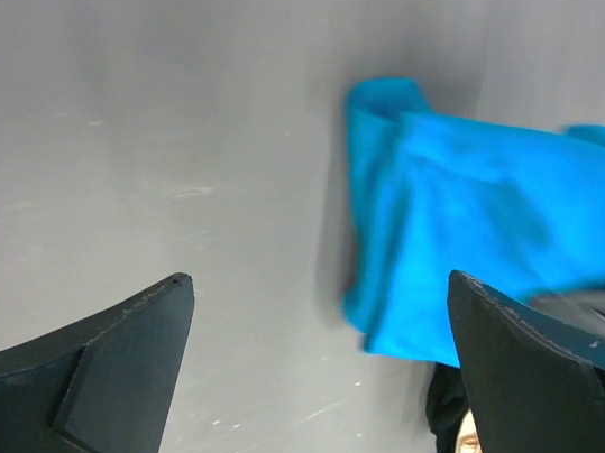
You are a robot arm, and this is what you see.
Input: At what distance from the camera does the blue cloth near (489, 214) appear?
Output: About 27.3 cm
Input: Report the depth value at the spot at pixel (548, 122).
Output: About 46.8 cm
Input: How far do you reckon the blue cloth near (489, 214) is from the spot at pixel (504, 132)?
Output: About 5.1 cm
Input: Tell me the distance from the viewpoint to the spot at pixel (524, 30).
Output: About 38.8 cm
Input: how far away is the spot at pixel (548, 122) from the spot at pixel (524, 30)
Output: About 12.3 cm
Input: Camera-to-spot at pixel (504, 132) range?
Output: About 25.8 cm
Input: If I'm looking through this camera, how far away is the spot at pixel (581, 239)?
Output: About 25.3 cm
